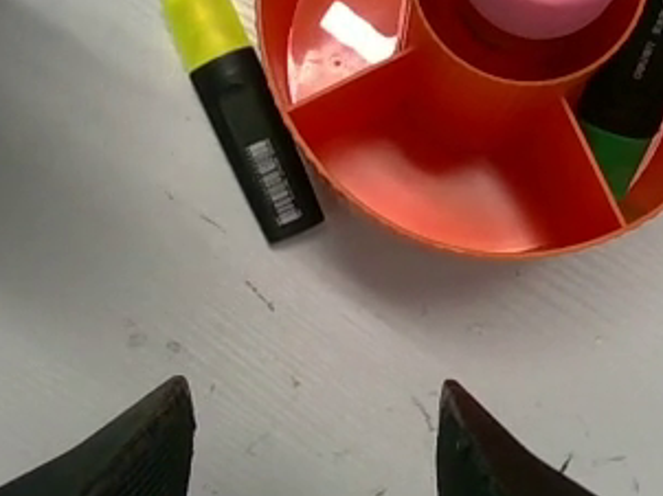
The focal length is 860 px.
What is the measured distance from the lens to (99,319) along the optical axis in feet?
1.144

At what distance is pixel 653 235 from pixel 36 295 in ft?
0.817

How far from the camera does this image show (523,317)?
1.118 feet

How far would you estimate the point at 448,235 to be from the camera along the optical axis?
31.8 cm

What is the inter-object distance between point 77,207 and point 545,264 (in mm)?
189

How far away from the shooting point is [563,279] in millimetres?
341

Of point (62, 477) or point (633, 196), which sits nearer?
point (62, 477)

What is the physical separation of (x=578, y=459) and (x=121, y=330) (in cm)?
19.1

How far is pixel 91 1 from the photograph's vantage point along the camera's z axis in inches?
13.97

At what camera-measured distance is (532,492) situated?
94 mm

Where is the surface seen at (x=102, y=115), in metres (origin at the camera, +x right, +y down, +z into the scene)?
(-0.092, -0.053, 0.353)

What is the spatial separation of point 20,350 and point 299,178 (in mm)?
133

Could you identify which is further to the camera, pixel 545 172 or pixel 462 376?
pixel 462 376

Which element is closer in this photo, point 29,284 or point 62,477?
point 62,477

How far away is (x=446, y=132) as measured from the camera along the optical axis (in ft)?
0.983

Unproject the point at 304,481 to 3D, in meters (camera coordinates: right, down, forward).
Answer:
(-0.011, 0.094, 0.342)

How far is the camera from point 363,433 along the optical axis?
1.121ft

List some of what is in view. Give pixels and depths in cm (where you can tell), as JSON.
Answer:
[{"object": "yellow marker", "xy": [242, 141], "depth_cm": 33.5}, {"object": "orange-red divided cup", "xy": [464, 161], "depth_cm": 31.8}, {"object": "green-black marker", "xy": [646, 34]}]
